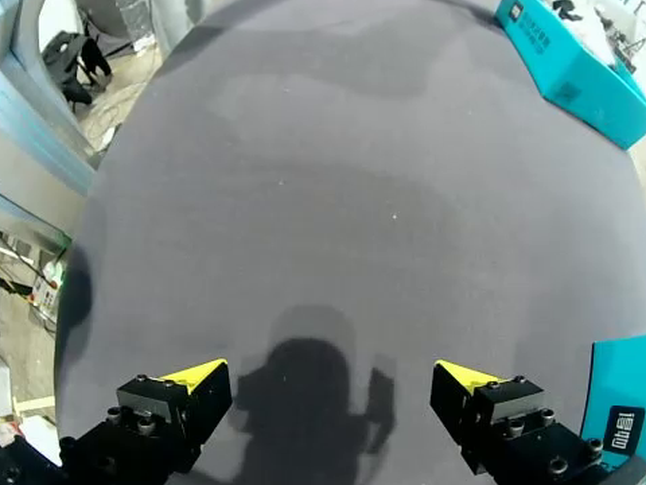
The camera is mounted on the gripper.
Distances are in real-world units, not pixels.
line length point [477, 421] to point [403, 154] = 26.2cm
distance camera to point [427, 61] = 33.9cm
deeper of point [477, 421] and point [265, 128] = point [265, 128]
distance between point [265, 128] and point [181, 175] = 10.3cm
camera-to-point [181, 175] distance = 26.7cm
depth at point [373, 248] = 24.4cm
